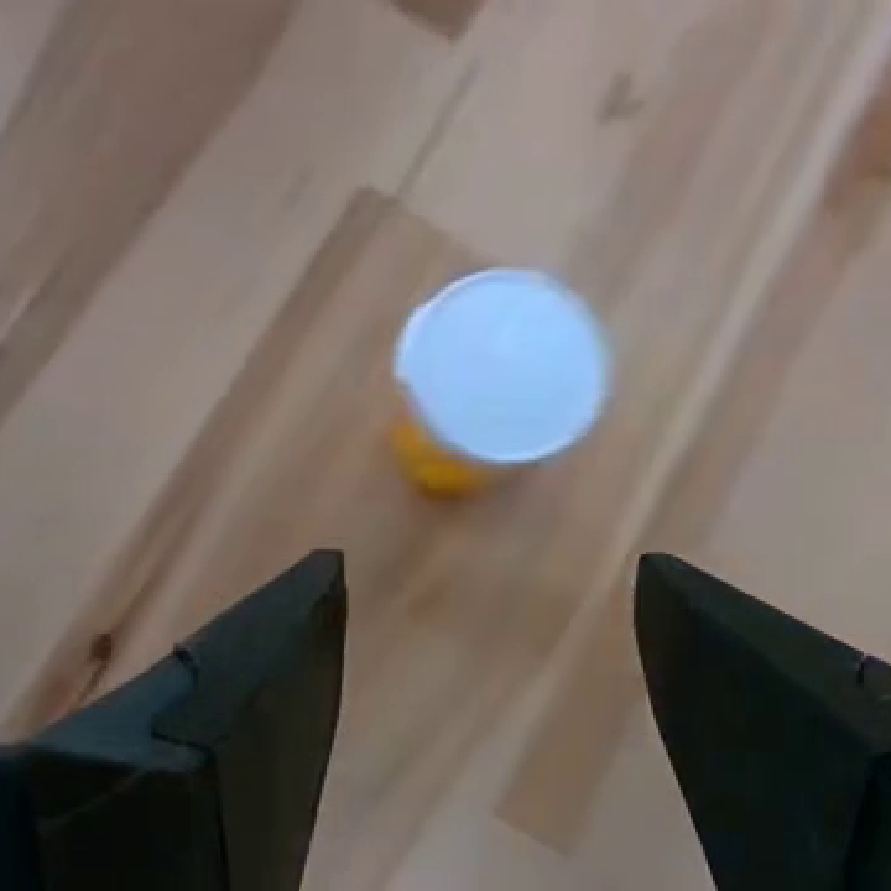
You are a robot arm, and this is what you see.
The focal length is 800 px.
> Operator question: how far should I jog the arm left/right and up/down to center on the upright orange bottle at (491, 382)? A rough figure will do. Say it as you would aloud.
zero centimetres to the left, three centimetres up
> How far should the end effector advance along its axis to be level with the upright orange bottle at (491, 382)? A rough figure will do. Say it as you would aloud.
one centimetre
